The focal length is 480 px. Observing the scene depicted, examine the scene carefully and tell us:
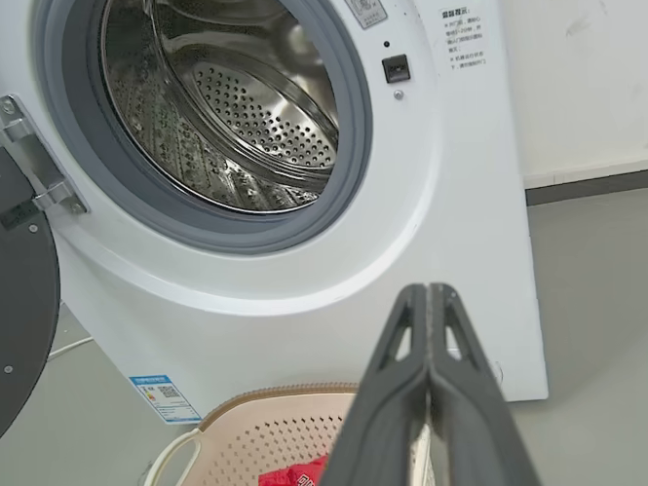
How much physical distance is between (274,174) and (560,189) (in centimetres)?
62.3

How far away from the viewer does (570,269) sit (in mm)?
844

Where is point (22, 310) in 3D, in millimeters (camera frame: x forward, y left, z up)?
(579, 319, -74)

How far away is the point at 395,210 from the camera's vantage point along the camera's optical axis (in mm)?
522

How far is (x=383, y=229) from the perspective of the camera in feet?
1.76

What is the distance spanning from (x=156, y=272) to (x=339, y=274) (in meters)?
0.24

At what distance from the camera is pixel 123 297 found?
68.0 centimetres

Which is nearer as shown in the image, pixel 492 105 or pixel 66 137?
pixel 492 105

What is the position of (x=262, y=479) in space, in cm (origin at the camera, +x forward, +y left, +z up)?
(62.5, 7.9, -30.3)

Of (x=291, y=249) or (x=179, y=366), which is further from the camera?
(x=179, y=366)

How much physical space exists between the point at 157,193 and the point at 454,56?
15.80 inches

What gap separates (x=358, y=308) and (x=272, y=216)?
0.515 ft

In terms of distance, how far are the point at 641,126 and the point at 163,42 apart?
3.031 feet

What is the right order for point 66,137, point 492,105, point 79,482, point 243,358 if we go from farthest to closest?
1. point 79,482
2. point 243,358
3. point 66,137
4. point 492,105

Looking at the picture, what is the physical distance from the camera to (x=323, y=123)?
893 millimetres

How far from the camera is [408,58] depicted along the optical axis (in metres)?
0.44

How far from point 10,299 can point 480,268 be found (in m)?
0.50

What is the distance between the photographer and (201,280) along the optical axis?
65.4 cm

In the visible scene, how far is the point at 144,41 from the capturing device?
0.87m

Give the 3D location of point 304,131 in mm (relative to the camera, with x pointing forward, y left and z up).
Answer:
(920, 33, 202)

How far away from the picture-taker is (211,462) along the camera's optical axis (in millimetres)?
621

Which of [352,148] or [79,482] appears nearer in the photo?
[352,148]

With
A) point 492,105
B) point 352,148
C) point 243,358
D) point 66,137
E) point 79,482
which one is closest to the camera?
point 492,105
